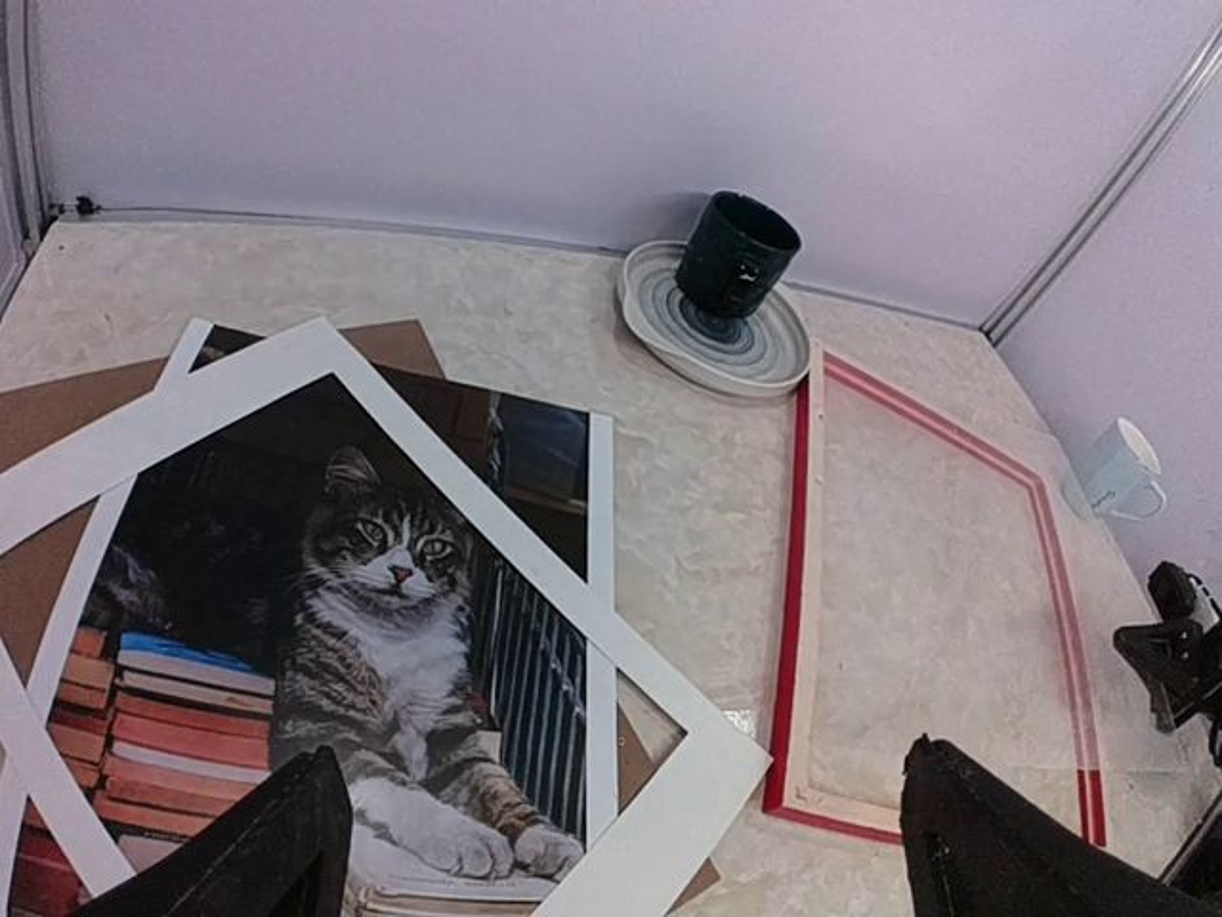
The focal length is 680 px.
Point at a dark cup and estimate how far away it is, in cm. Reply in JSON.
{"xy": [739, 247], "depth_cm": 52.6}
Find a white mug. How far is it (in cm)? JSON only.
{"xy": [1117, 469], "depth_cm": 60.5}
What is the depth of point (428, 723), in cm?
29.9
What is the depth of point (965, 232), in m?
0.738
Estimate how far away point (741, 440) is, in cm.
51.4
